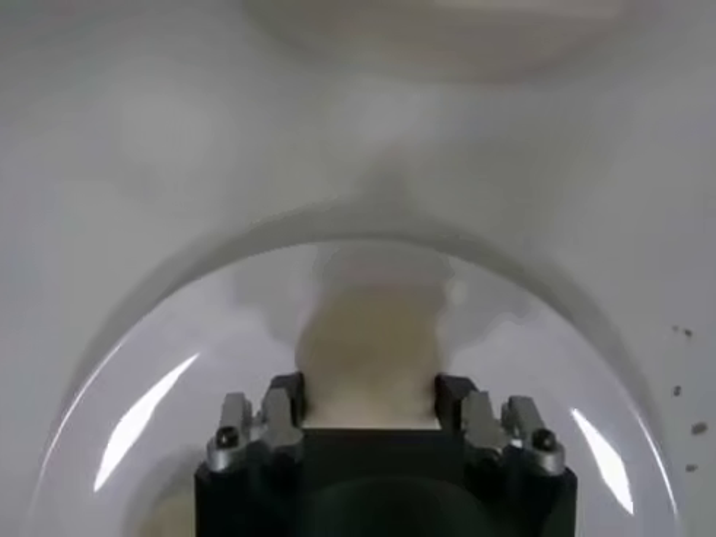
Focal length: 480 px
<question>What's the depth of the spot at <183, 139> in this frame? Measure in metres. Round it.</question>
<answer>0.28</answer>
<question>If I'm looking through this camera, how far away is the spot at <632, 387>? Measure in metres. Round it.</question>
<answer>0.28</answer>
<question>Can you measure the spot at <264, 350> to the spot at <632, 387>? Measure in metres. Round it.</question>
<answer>0.21</answer>
